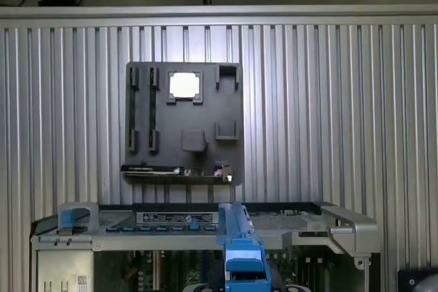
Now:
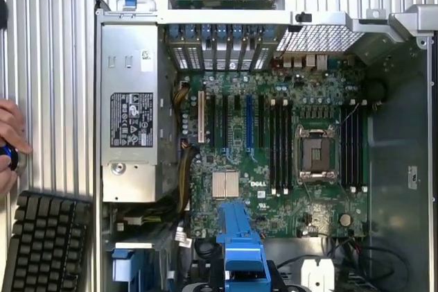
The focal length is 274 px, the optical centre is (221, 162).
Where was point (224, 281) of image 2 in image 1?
on the gripper
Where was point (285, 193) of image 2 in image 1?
out of view
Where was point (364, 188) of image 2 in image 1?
out of view
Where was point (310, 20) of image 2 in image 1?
hidden
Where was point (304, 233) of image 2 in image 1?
out of view
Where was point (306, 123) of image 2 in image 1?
hidden
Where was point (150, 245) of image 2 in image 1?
out of view
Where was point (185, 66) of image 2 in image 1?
hidden
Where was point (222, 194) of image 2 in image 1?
out of view
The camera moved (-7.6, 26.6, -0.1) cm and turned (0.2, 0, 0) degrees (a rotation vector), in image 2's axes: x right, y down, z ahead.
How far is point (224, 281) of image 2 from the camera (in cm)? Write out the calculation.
Same point in image 1: it moves with the camera, so can't triangulate
Depth by eye ~ 10.9 cm
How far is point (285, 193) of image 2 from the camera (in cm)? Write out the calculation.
Same point in image 1: out of view, so can't triangulate
Depth by eye ~ 45.3 cm
